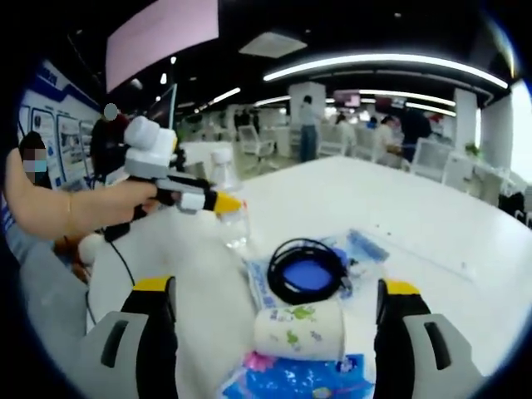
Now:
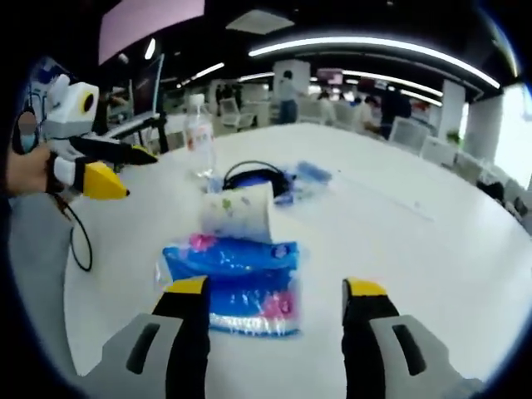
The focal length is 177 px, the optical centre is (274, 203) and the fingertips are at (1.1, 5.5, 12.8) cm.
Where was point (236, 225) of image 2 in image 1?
[303, 356]
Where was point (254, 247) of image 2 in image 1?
[319, 364]
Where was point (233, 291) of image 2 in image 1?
out of view
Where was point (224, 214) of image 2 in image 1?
[289, 349]
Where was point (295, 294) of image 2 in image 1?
out of view
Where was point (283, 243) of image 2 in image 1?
[349, 355]
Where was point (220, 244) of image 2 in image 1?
[281, 365]
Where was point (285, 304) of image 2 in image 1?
out of view
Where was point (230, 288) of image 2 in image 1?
out of view
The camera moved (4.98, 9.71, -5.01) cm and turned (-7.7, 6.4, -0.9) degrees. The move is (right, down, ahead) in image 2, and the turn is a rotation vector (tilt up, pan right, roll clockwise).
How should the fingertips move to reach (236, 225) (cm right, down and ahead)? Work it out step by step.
Same point in image 1: (303, 356)
Lens distortion: too large to triangulate
Depth by eye ≈ 18.0 cm
Right of the camera = (x - centre x) × depth / focal length = (236 - 274) × 18.0 / 177 = -3.9 cm
Down from the camera = (y - centre y) × depth / focal length = (225 - 203) × 18.0 / 177 = 2.2 cm
From the fingertips = (right, down, depth) - fingertips = (-3.9, 2.2, 18.0) - (1.1, 5.5, 12.8) = (-5.0, -3.3, 5.2) cm
Between the fingers? no
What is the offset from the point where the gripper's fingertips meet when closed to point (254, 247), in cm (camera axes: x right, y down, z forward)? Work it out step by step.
Same point in image 1: (319, 364)
Lens distortion: too large to triangulate
Depth by eye ≈ 19.2 cm
Right of the camera = (x - centre x) × depth / focal length = (254 - 274) × 19.2 / 177 = -2.2 cm
Down from the camera = (y - centre y) × depth / focal length = (247 - 203) × 19.2 / 177 = 4.8 cm
From the fingertips = (right, down, depth) - fingertips = (-2.2, 4.8, 19.2) - (1.1, 5.5, 12.8) = (-3.3, -0.7, 6.4) cm
Between the fingers? no
